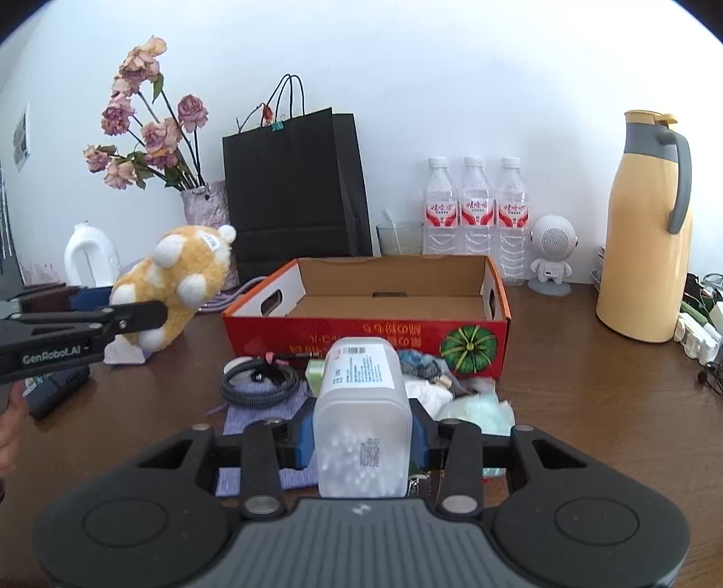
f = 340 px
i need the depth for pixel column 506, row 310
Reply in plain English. Maybe 31.6 centimetres.
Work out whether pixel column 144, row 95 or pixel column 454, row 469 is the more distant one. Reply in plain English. My answer is pixel column 144, row 95.
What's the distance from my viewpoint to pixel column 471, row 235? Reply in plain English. Looks like 53.4 centimetres.
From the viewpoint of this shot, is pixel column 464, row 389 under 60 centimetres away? yes
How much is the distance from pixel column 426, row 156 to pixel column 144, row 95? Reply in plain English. Estimated: 79.2 centimetres.
